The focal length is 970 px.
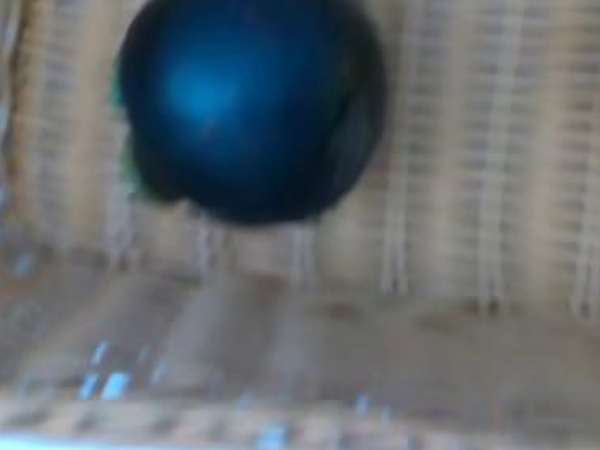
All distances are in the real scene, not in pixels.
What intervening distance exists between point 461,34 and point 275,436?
0.127m

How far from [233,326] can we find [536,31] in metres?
0.116

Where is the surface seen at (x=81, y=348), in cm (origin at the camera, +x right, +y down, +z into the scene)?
(-5.0, 2.8, 22.6)

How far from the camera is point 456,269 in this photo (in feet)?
0.885

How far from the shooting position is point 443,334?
25.3 centimetres

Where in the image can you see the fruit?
(251,88)

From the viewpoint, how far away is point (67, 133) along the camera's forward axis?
0.273m

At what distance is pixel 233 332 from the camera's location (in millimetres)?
242

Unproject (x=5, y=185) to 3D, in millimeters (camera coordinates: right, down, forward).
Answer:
(-82, -11, 273)

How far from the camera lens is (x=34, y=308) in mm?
244

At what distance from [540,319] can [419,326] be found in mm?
37

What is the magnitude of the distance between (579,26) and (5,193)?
166 mm

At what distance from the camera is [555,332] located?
261 millimetres

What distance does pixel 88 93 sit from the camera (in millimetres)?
273

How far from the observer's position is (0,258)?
0.263 metres
